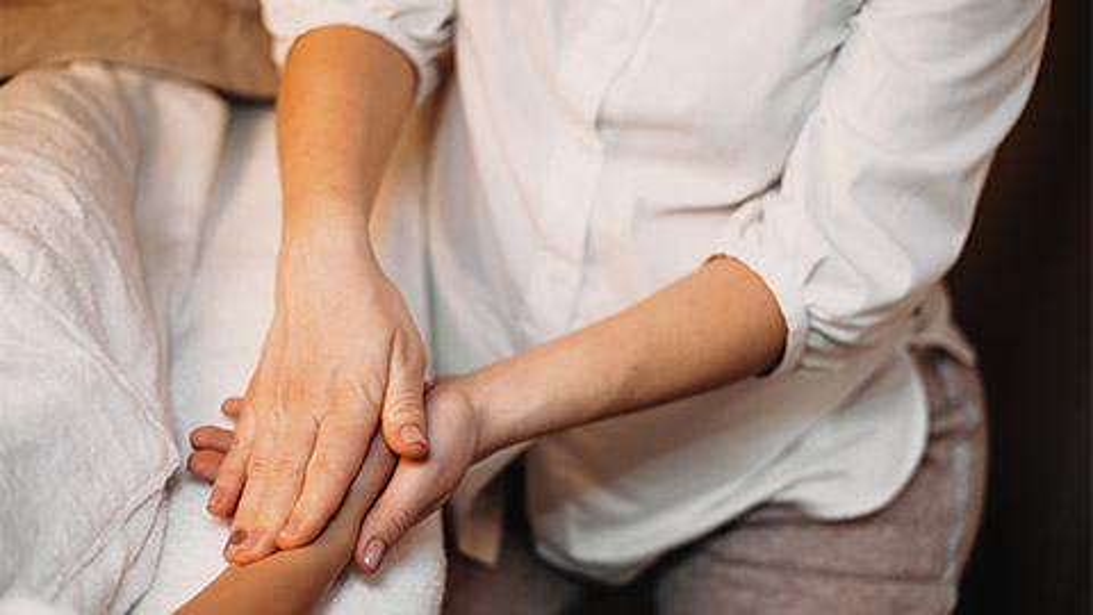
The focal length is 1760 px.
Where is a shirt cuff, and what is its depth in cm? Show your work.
Location: (782, 297)
Opposite edges: (757, 247), (800, 361)
Size in pixels = sqrt((800 - 757)^2 + (361 - 247)^2) = 122 px
Actual size ≈ 8.5 cm
Distance = focal length * actual size / size in pixels = 1760 * 8.5 / 122 = 122.6 cm
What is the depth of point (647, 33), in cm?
123.3
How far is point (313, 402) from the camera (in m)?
1.11
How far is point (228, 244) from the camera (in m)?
1.28
